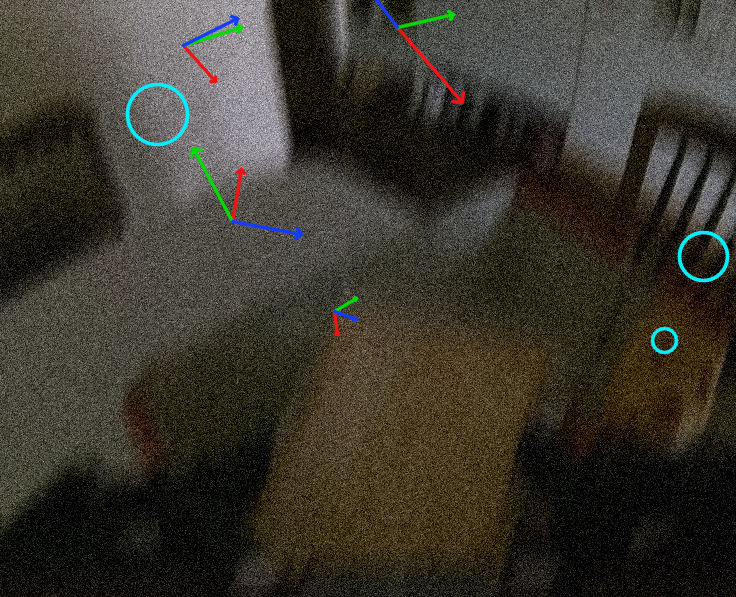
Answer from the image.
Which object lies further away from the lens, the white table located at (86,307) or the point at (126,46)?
the point at (126,46)
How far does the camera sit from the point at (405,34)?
~7.5 ft
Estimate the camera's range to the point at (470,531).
~0.4 ft
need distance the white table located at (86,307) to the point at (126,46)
~2.6 ft
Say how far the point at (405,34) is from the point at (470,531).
~8.7 ft
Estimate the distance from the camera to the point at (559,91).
~5.7 ft
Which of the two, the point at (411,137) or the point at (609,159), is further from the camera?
the point at (411,137)
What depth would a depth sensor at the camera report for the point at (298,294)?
~0.8 ft
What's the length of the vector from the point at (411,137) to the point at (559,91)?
~2.4 ft
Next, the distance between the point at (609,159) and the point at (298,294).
~6.2 ft
